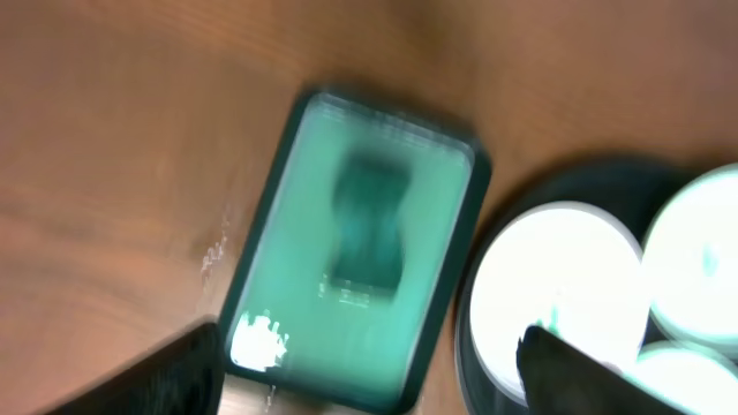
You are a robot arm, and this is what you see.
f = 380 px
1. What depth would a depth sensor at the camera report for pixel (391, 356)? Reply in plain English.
Close to 36.4 centimetres.
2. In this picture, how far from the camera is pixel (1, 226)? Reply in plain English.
It's about 32.9 centimetres away.
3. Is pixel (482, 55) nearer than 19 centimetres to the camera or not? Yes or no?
no
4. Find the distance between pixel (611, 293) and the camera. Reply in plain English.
It's roughly 38.5 centimetres from the lens.
